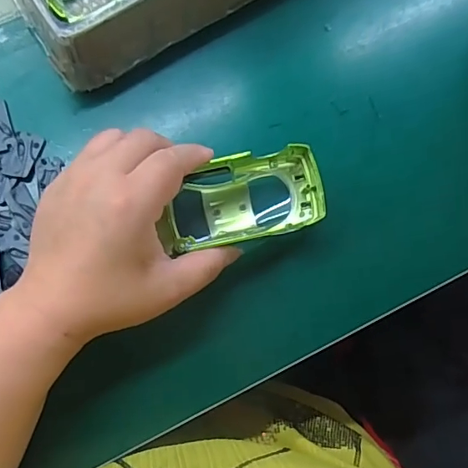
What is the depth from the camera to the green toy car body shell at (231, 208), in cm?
31.2
